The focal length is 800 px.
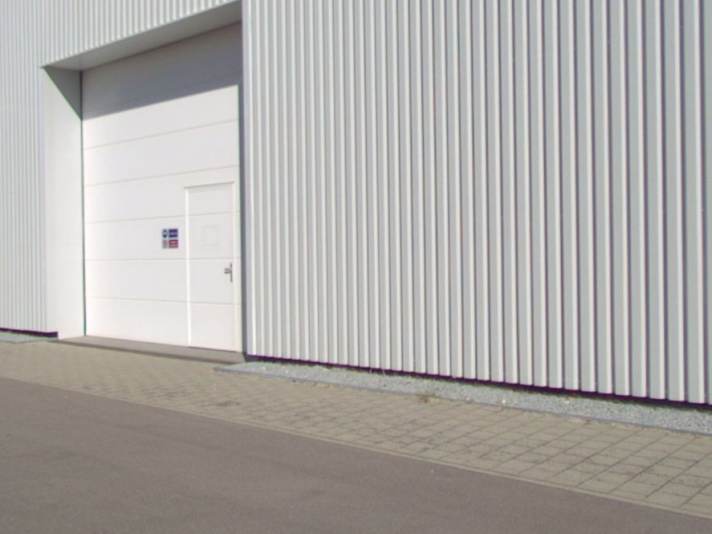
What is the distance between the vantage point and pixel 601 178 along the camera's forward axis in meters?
6.62

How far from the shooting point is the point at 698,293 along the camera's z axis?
6.15m

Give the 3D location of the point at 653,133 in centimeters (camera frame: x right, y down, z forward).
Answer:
(235, -103, 632)

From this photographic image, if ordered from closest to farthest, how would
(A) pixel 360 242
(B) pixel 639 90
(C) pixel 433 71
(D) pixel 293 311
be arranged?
(B) pixel 639 90 < (C) pixel 433 71 < (A) pixel 360 242 < (D) pixel 293 311

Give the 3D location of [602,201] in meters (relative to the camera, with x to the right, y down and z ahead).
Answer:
(2.04, -0.52, 6.63)

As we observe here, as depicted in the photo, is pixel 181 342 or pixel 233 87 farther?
pixel 181 342

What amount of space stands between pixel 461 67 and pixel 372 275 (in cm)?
224

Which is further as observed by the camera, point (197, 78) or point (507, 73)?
point (197, 78)

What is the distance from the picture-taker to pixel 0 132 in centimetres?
1401

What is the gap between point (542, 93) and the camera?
7.01 m

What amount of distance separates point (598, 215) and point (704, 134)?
1044 millimetres

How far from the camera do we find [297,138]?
9076mm

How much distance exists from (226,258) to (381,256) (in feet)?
11.0

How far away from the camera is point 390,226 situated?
8.19 meters

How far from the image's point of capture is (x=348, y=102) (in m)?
8.47

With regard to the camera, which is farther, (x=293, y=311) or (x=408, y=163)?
(x=293, y=311)

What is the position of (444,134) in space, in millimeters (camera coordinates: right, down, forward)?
(852, -1240, 7693)

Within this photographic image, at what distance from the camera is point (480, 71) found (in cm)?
740

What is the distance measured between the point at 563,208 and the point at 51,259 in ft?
30.2

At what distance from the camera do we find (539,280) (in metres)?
7.04

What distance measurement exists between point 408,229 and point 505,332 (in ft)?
4.76

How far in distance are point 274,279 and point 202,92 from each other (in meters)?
3.38

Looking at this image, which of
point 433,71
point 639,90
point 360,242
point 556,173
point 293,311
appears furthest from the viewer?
point 293,311
